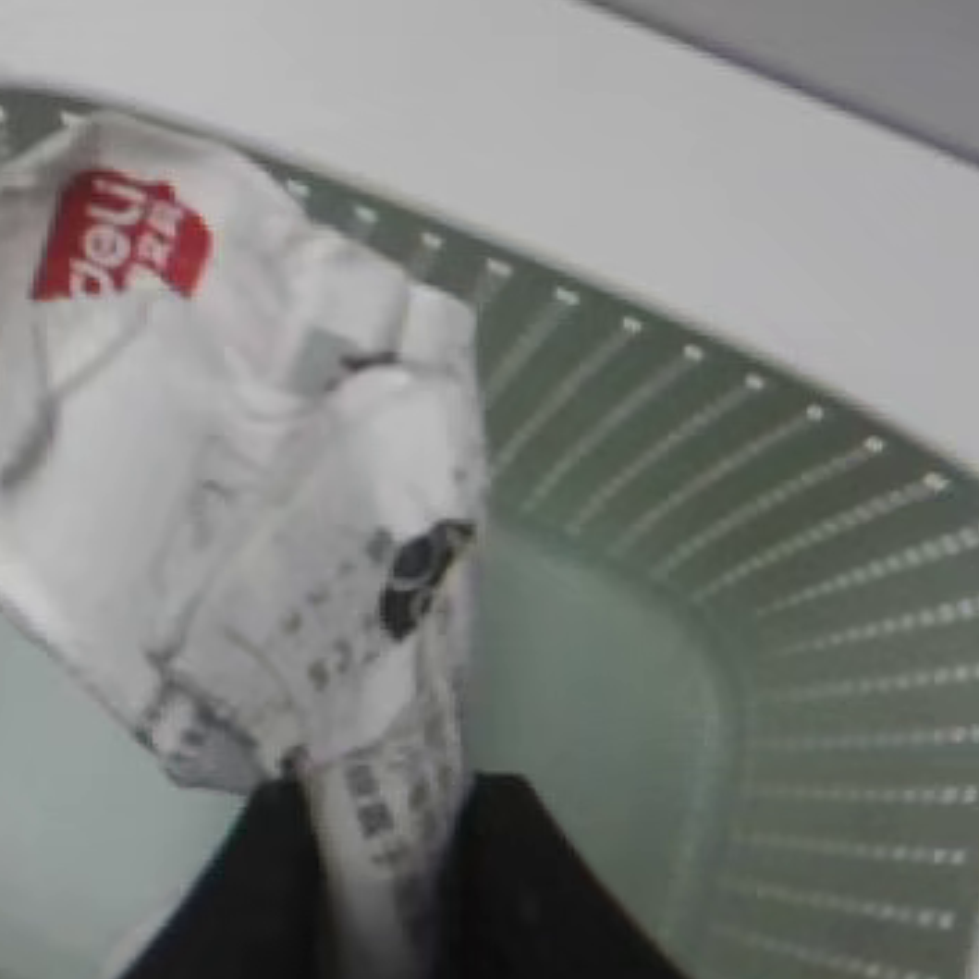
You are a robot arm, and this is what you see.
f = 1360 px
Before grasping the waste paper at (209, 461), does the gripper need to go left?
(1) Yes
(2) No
1
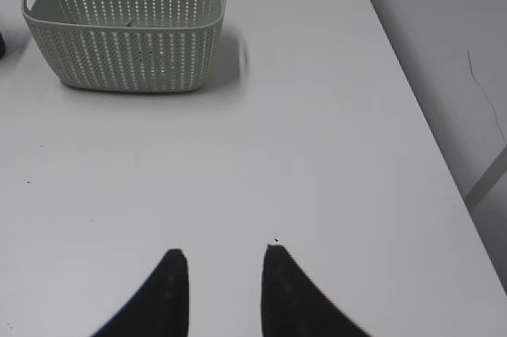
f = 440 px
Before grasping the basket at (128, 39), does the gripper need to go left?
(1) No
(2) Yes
2
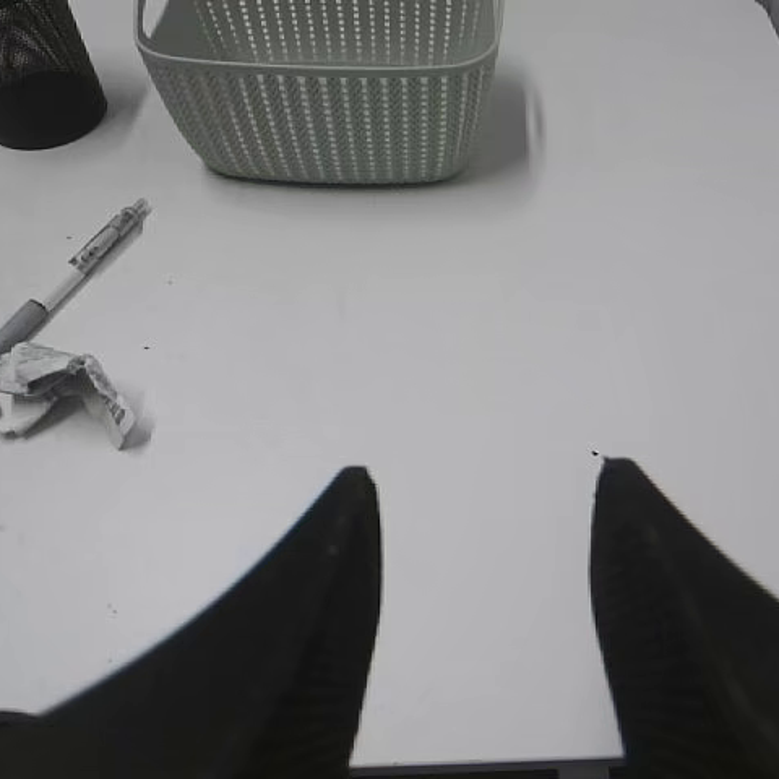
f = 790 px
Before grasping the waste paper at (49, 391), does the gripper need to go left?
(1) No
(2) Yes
2
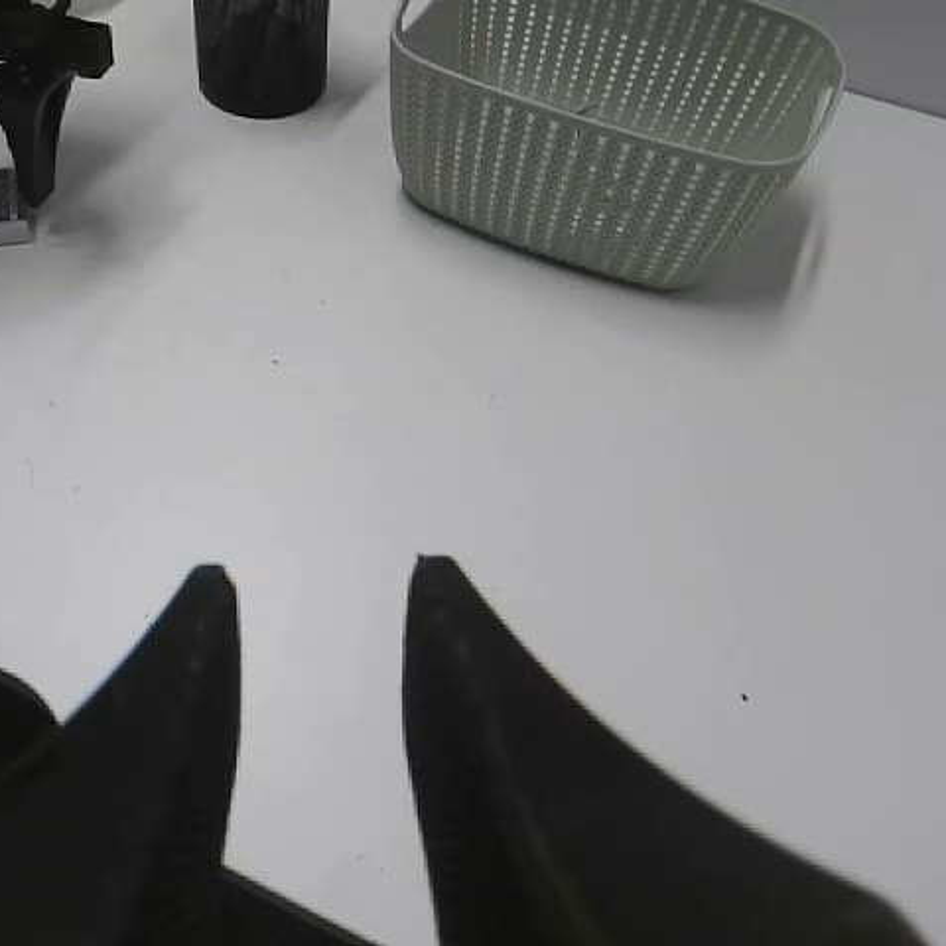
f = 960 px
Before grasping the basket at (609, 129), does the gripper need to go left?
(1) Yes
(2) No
2
